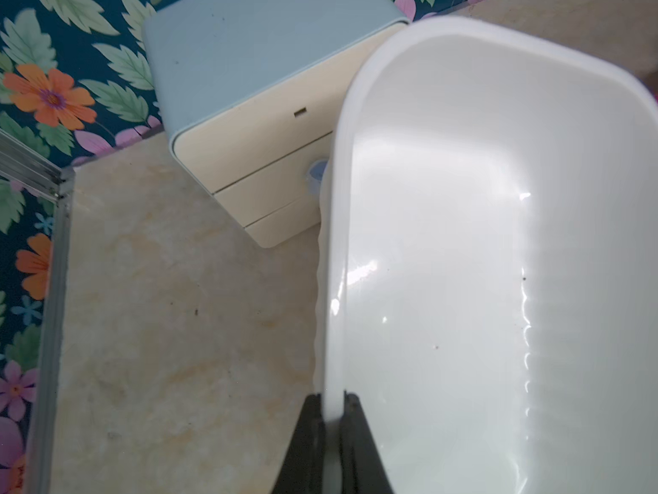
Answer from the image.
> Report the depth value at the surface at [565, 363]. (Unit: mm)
It's 147 millimeters away.
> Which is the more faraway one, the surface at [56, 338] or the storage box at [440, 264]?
The surface at [56, 338] is farther.
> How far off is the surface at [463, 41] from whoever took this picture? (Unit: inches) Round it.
Around 4 inches.
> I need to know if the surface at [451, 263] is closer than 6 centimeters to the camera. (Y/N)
N
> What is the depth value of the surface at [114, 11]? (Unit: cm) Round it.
It's roughly 35 centimeters from the lens.
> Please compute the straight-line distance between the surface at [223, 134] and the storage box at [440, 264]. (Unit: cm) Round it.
15 centimeters
